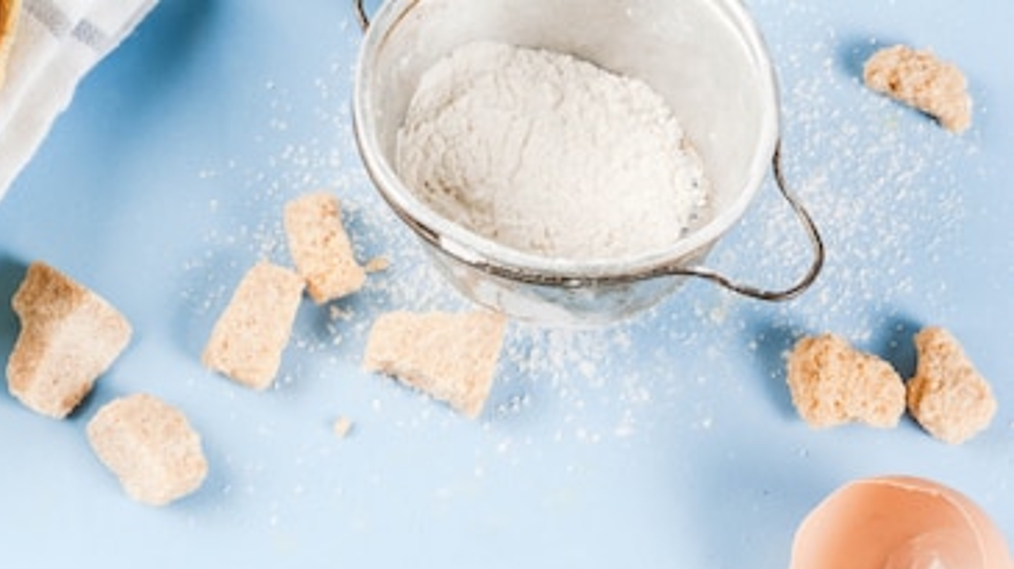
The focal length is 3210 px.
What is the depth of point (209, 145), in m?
0.711
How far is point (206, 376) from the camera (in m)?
0.705
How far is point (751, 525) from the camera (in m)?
0.710
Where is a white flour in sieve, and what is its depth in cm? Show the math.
Position in the image: (548, 154)
Edges: (406, 112), (704, 201)
Size in pixels = √((704 - 406)² + (201 - 112)²) = 311 px
Real size ≈ 6.7 cm
Distance from the camera = focal length · real size / size in pixels = 3210 · 6.7 / 311 = 69.2 cm
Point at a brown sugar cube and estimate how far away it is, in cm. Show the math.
Position in the image: (62, 342)
Edges: (51, 414), (70, 278)
Size in pixels = √((70 - 51)² + (414 - 278)²) = 137 px
Real size ≈ 3.0 cm
Distance from the camera = focal length · real size / size in pixels = 3210 · 3.0 / 137 = 70.3 cm
